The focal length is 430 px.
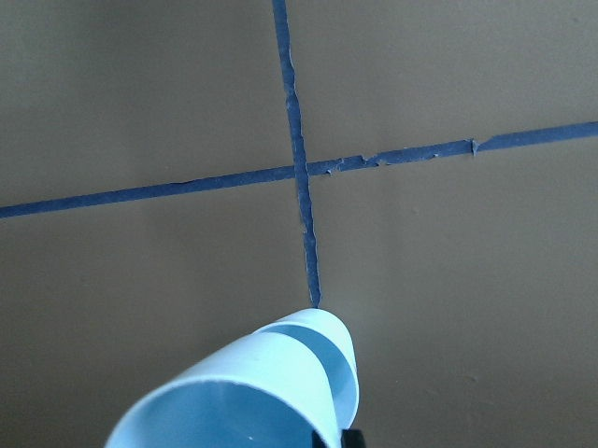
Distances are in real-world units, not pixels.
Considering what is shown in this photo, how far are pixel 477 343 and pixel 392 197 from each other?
120 millimetres

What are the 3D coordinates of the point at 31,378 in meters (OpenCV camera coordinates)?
(-0.236, 0.137, 0.377)

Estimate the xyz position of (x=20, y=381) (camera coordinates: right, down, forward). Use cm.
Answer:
(-24.7, 14.0, 37.9)

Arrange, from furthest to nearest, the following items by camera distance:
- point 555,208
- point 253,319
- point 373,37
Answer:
1. point 253,319
2. point 373,37
3. point 555,208

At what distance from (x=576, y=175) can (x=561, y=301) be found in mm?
86

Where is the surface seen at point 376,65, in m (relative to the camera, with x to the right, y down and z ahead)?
(0.055, -0.114, 0.314)

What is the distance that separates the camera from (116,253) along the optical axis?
1.176ft

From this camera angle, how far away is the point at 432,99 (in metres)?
0.308

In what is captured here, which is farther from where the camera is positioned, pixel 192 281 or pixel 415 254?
pixel 192 281

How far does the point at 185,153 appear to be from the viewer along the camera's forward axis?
1.130 ft

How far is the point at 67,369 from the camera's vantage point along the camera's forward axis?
1.213ft

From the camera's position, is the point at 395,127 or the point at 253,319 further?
the point at 253,319

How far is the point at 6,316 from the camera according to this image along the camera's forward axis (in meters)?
0.380

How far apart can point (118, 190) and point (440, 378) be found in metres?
0.291

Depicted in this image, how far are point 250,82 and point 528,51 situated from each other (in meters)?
0.198

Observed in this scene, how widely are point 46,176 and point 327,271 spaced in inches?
9.98

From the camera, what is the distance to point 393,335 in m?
0.317

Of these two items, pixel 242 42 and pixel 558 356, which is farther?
pixel 242 42

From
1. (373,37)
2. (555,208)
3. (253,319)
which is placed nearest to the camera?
(555,208)

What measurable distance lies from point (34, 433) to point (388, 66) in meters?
0.427

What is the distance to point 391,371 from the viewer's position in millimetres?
318

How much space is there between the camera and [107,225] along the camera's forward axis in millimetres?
359

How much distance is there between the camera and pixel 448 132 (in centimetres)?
30.6
